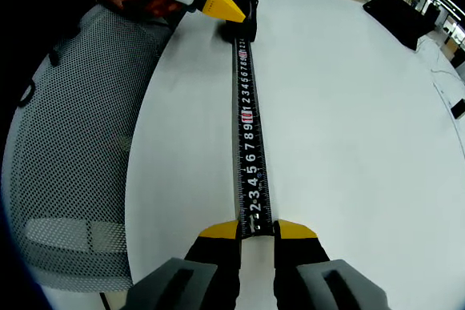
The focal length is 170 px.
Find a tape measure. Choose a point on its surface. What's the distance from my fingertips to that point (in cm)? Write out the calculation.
Where the fingertips would meet: at (262, 214), depth: about 12.5 cm
Tape measure: at (254, 215), depth: about 10.7 cm
Ahead = object depth - fingertip depth = 10.7 - 12.5 = -1.8 cm
Right of the fingertips: about -0.6 cm
Down from the fingertips: about -0.8 cm
Straight-line distance = sqrt(ahead^2 + right^2 + down^2) = sqrt((-1.8)^2 + (-0.6)^2 + (-0.8)^2) = 2.1 cm
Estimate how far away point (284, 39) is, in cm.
23.0
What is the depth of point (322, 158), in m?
0.150
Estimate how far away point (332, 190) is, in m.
0.137
